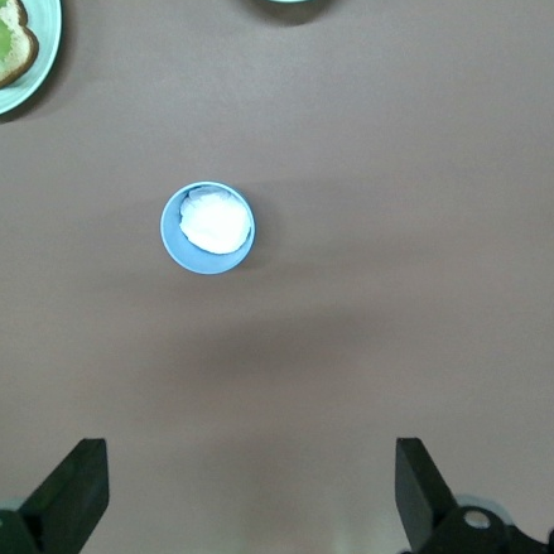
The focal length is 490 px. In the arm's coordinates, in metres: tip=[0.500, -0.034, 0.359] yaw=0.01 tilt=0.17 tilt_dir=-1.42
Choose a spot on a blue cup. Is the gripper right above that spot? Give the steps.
Blue cup: pixel (200, 261)
Where the gripper would land: (265, 235)
Error right in the picture ≈ -0.067 m
Error up in the picture ≈ -0.020 m
Picture right, in the arm's axes = (cos(yaw), sin(yaw)) = (cos(0.01), sin(0.01)) = (1.000, 0.010)
Picture up, in the arm's axes = (-sin(yaw), cos(yaw)) = (-0.010, 1.000)
Move = error right × picture right + error up × picture up = -0.067 × (1.000, 0.010) + (-0.020) × (-0.010, 1.000) = (-0.067, -0.021) m
Goal = tip + move = (0.500, -0.034) + (-0.067, -0.021) = (0.433, -0.055) m
Length of the move = √((-0.067)² + (-0.021)²) = 0.070 m
Lined up (within 0.02 m)? 0.070 ≥ 0.02, so no
